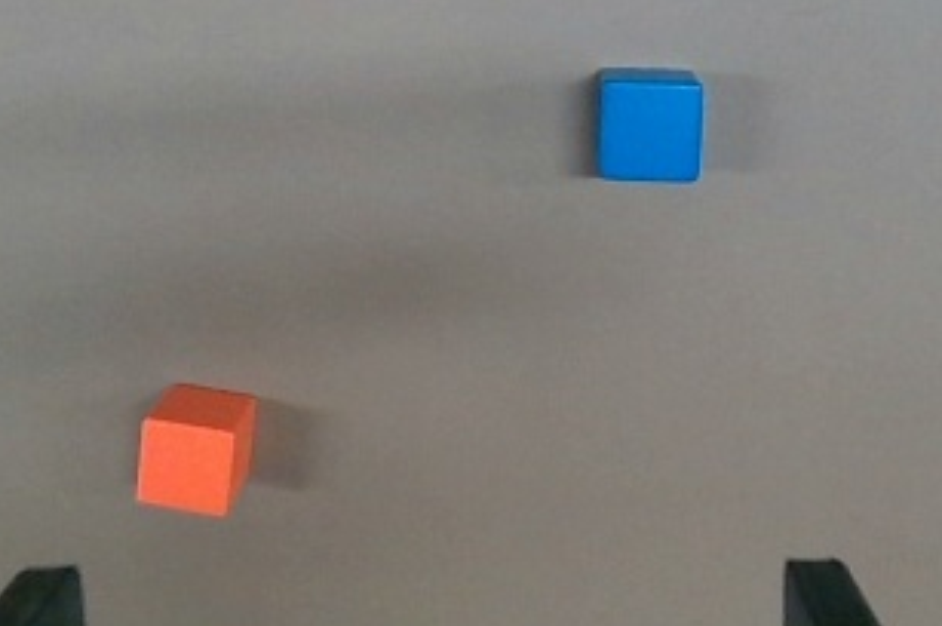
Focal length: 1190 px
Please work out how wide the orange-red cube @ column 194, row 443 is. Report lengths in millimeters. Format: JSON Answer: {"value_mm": 56}
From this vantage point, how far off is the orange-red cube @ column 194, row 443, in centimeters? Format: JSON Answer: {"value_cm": 62.5}
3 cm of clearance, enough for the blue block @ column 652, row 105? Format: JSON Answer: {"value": false}
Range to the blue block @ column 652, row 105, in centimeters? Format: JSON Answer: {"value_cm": 57.9}
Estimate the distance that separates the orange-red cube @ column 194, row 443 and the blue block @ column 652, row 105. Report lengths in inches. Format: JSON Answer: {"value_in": 11.7}
